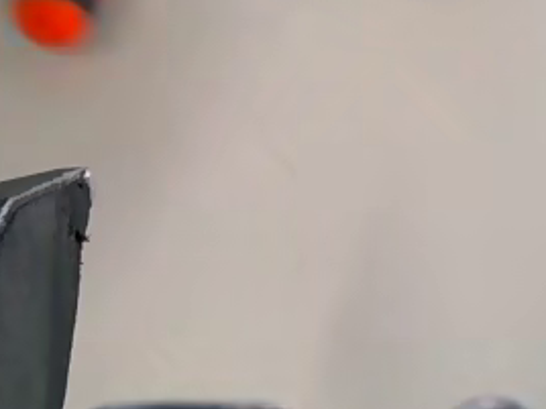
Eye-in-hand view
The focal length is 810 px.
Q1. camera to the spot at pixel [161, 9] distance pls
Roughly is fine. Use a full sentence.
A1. Seen from the camera, the spot at pixel [161, 9] lies at a depth of 25 cm.

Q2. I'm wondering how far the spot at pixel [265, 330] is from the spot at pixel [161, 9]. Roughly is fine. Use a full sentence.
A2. The spot at pixel [265, 330] lies at a distance from the spot at pixel [161, 9] of about 11 cm.

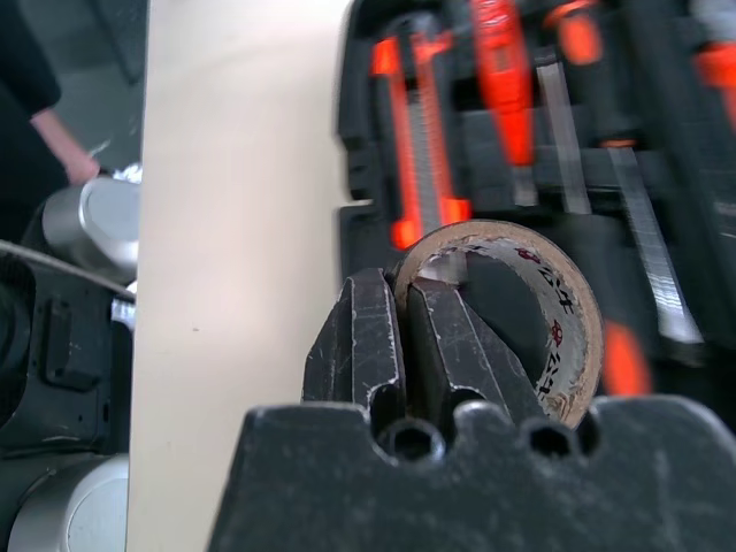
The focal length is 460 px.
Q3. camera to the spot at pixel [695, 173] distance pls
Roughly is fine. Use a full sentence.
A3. Seen from the camera, the spot at pixel [695, 173] lies at a depth of 17 cm.

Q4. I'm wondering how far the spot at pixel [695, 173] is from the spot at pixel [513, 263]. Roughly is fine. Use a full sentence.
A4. The spot at pixel [695, 173] lies at a distance from the spot at pixel [513, 263] of about 11 cm.

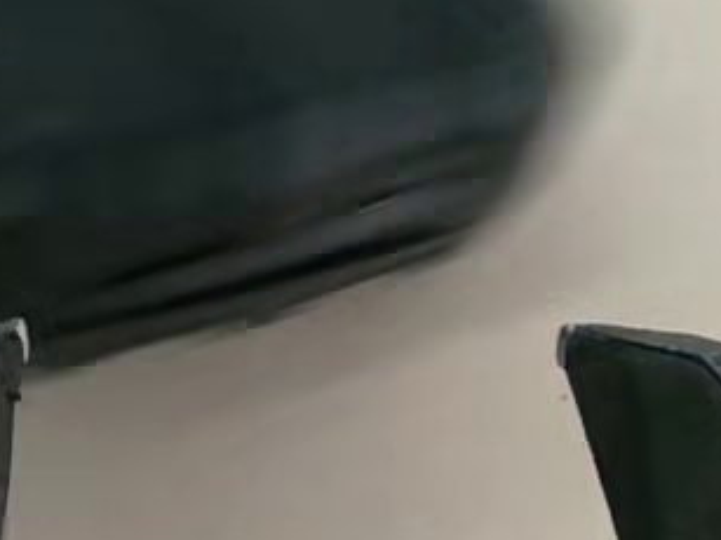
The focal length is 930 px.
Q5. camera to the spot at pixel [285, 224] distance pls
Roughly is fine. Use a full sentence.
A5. Seen from the camera, the spot at pixel [285, 224] lies at a depth of 19 cm.

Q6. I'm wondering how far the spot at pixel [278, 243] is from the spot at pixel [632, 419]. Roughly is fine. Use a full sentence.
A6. The spot at pixel [278, 243] lies at a distance from the spot at pixel [632, 419] of about 11 cm.

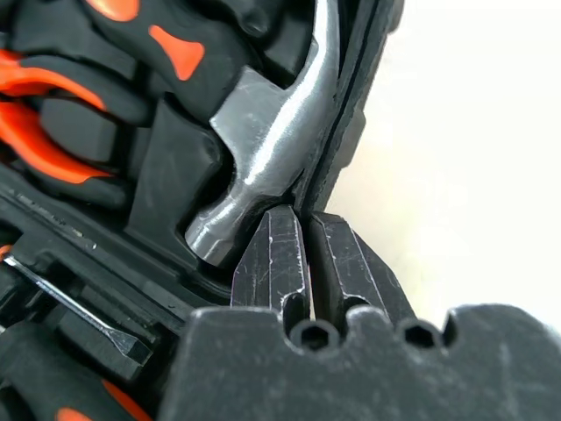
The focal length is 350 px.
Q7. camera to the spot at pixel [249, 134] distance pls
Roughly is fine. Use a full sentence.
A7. Seen from the camera, the spot at pixel [249, 134] lies at a depth of 10 cm.

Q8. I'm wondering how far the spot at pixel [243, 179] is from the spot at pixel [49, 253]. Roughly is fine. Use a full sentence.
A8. The spot at pixel [243, 179] lies at a distance from the spot at pixel [49, 253] of about 7 cm.

